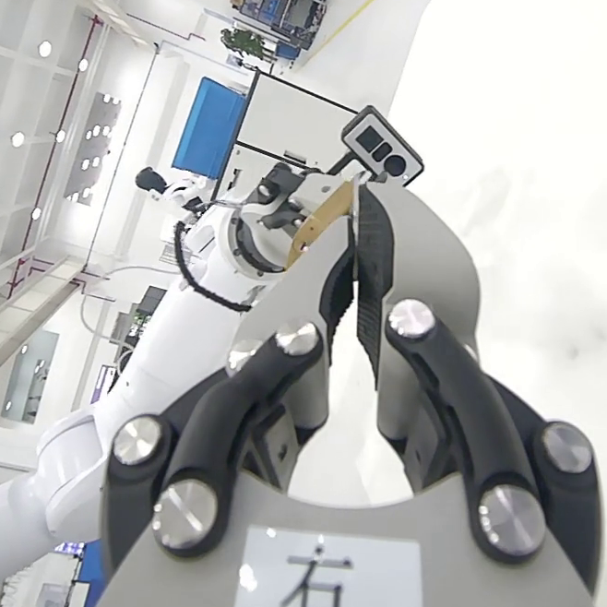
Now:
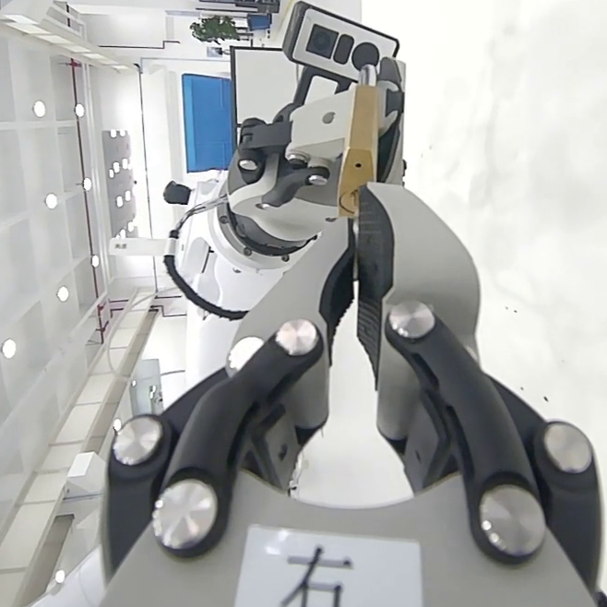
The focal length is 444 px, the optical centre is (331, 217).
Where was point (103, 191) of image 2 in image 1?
[74, 149]
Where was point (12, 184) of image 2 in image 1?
out of view
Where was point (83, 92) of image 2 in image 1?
[94, 50]
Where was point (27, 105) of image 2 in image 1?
[34, 41]
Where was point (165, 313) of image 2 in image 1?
[85, 290]
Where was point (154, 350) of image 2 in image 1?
[58, 323]
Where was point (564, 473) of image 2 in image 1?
on the gripper
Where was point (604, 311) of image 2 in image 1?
hidden
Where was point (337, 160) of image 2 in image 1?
hidden
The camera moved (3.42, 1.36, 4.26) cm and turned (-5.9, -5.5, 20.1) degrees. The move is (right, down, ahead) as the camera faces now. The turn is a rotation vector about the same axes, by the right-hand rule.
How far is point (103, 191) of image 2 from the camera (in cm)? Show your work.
Match in image 1: (74, 149)
Lens distortion: too large to triangulate
Depth ≈ 553.3 cm
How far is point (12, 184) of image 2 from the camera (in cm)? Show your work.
Match in image 1: out of view, so can't triangulate
Depth ≈ 425.9 cm
